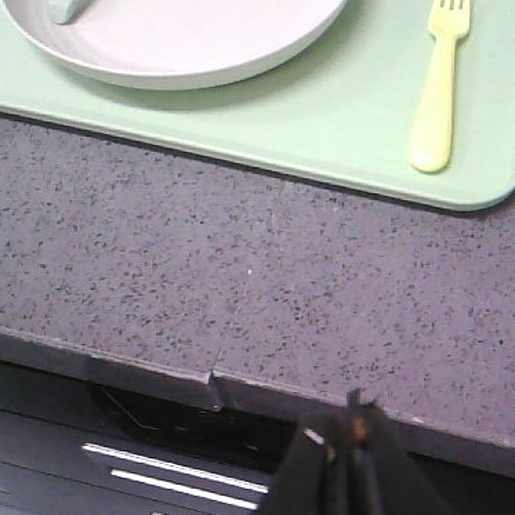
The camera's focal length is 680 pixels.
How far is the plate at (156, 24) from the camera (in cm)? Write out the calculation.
True span ≈ 18.2 cm
Opposite edges: (15, 25), (327, 25)
Span in pixels = 327 - 15 = 312 px
Distance from the camera = focal length · true span / span in pixels = 680 · 18.2 / 312 = 39.7 cm
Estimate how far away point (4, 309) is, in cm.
33.1
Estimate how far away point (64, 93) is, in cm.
40.3
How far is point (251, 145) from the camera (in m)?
0.384
